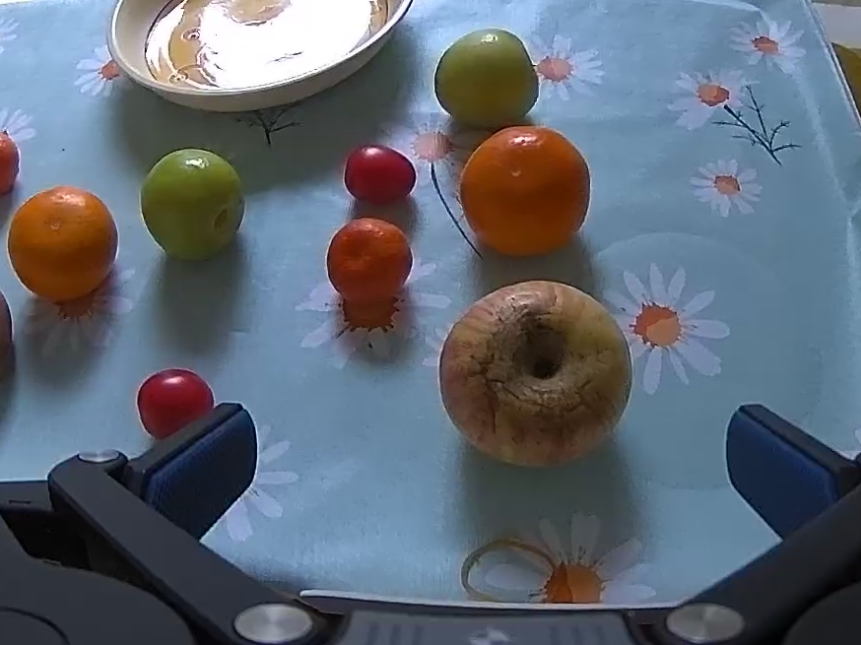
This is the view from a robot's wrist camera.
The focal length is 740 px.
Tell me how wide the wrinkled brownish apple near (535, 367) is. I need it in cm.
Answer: About 7.0 centimeters
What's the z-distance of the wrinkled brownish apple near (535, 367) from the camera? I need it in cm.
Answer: About 26.4 centimeters
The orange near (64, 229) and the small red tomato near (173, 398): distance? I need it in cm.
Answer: About 10.3 centimeters
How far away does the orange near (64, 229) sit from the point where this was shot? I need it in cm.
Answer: About 30.9 centimeters
